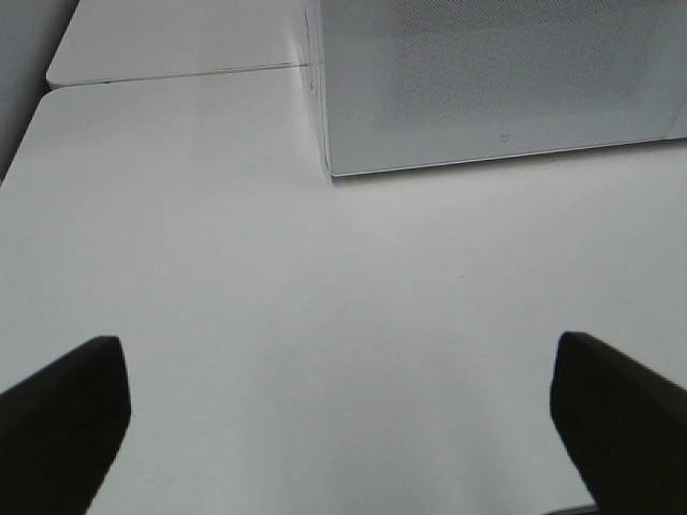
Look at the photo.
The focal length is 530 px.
Answer this for the image: the point at (37, 388) closer to the camera than the point at (207, 379)? Write 1 for yes and 0 for no.
Answer:
1
Depth estimate for the point at (656, 489), please. (Unit: cm) Roughly is fine.
Answer:
9 cm
If you measured from the camera, would the point at (308, 400) or the point at (170, 271) be closer?
Answer:
the point at (308, 400)
Could you estimate how far the point at (674, 173) is from the camera? (Unit: cm) Roughly is fine.
Answer:
51 cm
In this picture, how far from the camera is the point at (220, 235)? (Unit: cm) Roughly is fine.
Answer:
50 cm
What's the straight distance from the point at (207, 379) over to the point at (656, 489)? (Unit: cm) Roughly is fine.
Answer:
35 cm
How far is the point at (308, 400) from the point at (220, 235)? (Unit: cm) Roughly is fine.
Answer:
19 cm
